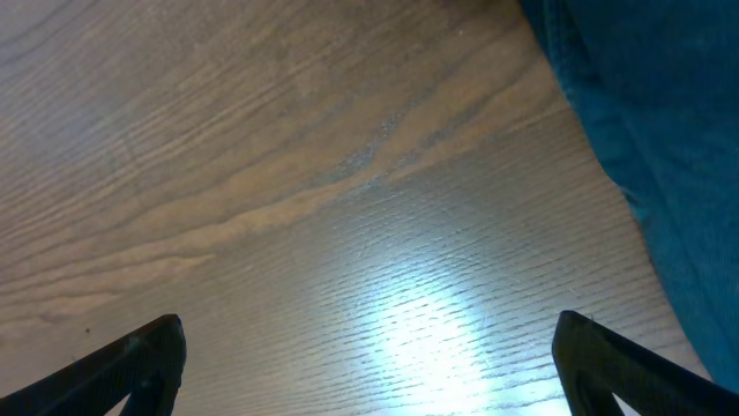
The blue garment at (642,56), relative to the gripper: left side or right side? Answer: The side of the gripper that the blue garment at (642,56) is on is the right.
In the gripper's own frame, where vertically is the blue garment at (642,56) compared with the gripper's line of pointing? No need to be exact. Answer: In the tool frame, the up-or-down offset from the tool line to the blue garment at (642,56) is 63 millimeters up.
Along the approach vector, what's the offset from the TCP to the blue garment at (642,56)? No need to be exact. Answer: For the fingertips to be even with the blue garment at (642,56), the arm must advance 113 millimeters.
